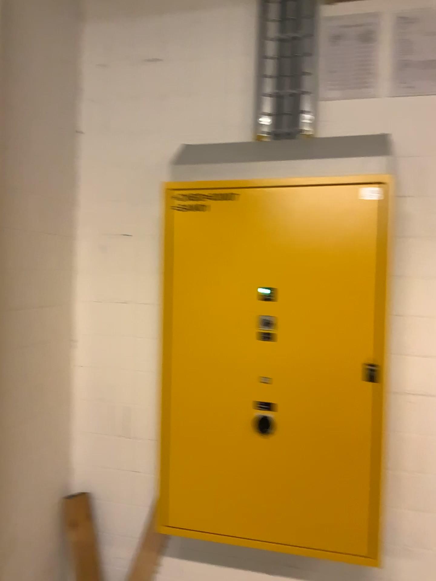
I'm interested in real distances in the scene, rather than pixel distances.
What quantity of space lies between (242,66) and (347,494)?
170 centimetres

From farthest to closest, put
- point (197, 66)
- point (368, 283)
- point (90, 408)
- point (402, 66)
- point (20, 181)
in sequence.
1. point (90, 408)
2. point (197, 66)
3. point (402, 66)
4. point (20, 181)
5. point (368, 283)

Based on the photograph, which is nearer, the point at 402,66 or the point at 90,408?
the point at 402,66

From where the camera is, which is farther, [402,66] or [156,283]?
[156,283]

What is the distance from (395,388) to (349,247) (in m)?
0.60

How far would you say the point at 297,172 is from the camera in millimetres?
1690

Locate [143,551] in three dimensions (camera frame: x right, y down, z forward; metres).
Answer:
(-0.33, 1.21, 2.18)

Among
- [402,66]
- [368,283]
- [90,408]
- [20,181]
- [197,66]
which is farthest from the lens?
[90,408]

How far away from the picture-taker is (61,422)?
79.2 inches

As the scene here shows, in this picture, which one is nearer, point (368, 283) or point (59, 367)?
point (368, 283)

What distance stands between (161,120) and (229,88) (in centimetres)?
33

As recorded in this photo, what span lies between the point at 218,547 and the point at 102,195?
1.61 m

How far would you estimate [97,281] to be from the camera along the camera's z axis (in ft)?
7.23

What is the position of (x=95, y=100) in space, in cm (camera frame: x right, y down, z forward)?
(-55, -84, 219)

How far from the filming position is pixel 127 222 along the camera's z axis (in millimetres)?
2176

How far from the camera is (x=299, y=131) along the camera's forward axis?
6.36ft

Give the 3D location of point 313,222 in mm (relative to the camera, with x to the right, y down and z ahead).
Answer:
(326, -209, 1636)

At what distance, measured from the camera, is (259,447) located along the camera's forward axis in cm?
170

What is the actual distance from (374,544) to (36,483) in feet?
4.08

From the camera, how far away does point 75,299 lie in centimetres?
211

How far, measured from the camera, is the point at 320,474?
5.39 feet

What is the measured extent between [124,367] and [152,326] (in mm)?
232

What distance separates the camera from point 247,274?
1.70 m
